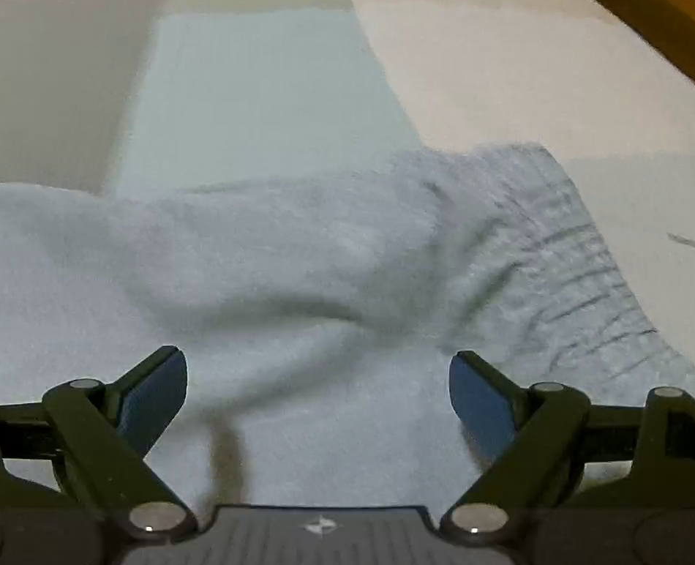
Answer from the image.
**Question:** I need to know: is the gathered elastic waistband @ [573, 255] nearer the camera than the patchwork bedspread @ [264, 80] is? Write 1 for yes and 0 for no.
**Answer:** 1

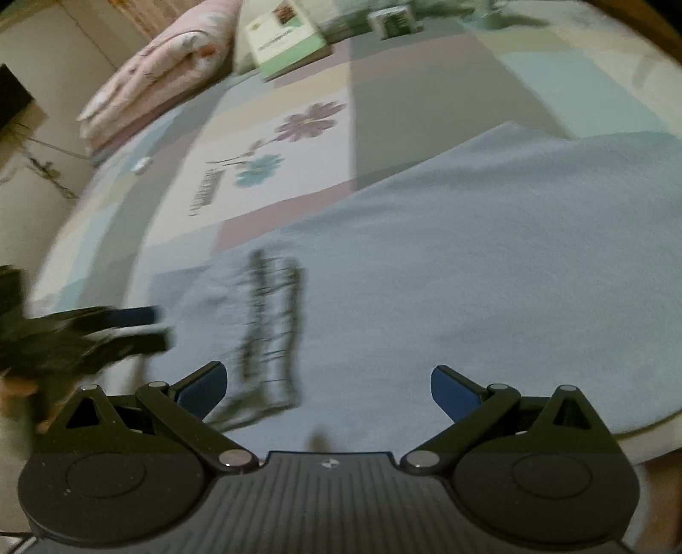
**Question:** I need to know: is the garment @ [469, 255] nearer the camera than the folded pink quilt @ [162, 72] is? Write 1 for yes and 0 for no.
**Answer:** 1

